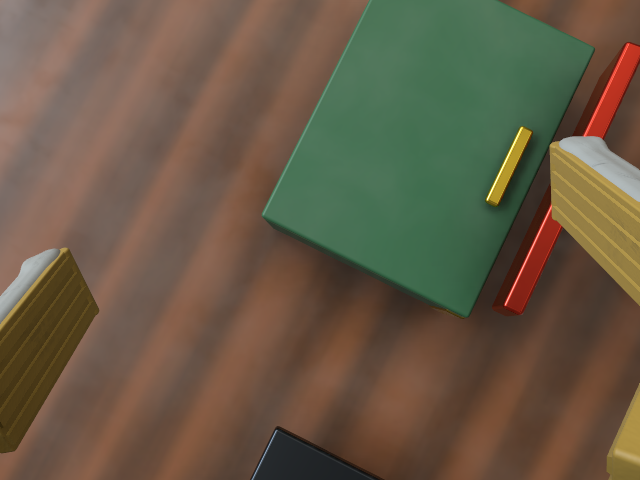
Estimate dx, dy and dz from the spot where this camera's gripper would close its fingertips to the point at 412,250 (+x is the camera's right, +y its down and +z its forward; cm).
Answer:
(5.1, 0.8, 11.9)

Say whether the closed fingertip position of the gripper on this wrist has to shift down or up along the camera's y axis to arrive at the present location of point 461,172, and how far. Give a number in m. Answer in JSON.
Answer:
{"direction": "up", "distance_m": 0.032}

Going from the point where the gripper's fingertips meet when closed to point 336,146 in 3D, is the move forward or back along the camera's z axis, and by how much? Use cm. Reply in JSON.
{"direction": "forward", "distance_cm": 12.2}

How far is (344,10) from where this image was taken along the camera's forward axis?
364 mm

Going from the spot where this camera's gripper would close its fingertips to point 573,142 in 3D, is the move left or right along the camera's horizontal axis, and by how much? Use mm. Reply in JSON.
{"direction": "right", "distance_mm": 72}

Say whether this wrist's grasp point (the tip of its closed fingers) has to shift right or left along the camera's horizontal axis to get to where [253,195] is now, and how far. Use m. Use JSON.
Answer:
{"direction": "left", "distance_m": 0.039}

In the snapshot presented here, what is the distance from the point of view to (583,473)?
0.343 meters

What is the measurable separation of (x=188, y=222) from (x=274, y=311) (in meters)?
0.078

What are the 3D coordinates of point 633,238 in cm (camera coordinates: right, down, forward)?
(6.9, 0.0, 12.4)

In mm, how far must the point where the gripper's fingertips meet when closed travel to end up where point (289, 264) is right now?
182

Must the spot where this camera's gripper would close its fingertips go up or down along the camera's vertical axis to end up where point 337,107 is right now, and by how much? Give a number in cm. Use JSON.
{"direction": "up", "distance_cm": 6.6}

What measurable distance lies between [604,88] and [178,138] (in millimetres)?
242

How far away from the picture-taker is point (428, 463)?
34.4cm

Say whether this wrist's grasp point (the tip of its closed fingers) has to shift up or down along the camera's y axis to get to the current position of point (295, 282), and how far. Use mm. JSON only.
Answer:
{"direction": "down", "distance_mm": 29}

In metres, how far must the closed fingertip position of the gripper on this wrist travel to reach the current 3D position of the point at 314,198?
0.122

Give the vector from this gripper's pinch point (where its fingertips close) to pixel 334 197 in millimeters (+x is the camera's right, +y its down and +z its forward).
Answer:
(11, -19, 120)

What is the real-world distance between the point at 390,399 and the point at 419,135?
0.528 feet

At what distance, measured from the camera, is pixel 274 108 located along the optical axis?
0.360 metres

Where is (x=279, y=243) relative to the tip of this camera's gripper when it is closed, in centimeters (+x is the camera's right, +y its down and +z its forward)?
(-2.2, 0.5, 18.1)

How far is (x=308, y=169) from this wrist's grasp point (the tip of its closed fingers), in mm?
126
